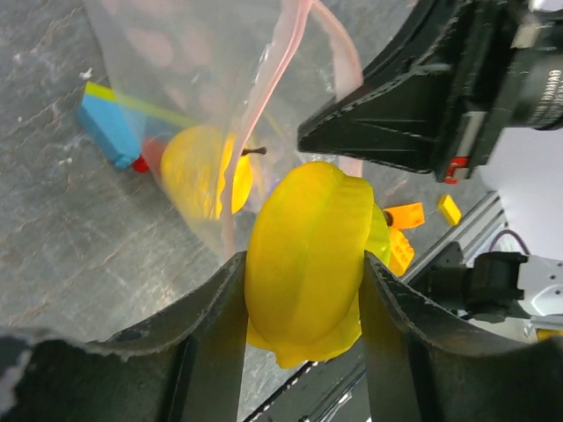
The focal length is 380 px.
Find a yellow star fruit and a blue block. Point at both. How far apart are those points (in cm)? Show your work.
Yellow star fruit: pixel (321, 221), depth ≈ 13.4 cm
Blue block: pixel (100, 116), depth ≈ 29.3 cm
Offset across the image ≈ 18.4 cm
Depth offset = 29.3 − 13.4 = 15.9 cm
Distance = √(offset across the image² + depth offset²) = √(18.4² + 15.9²) = 24.3 cm
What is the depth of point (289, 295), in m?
0.124
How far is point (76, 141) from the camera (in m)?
0.306
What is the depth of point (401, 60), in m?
0.185
